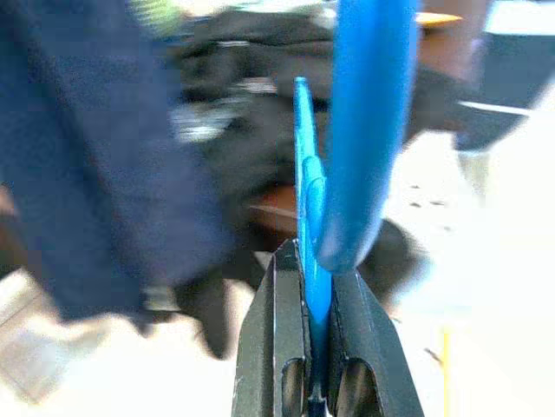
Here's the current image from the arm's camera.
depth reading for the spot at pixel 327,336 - 7.3 centimeters.
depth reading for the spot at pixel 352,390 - 6.7 centimeters.
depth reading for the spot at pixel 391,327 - 7.2 centimeters.
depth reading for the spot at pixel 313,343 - 7.4 centimeters.
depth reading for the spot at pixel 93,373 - 88.5 centimeters.
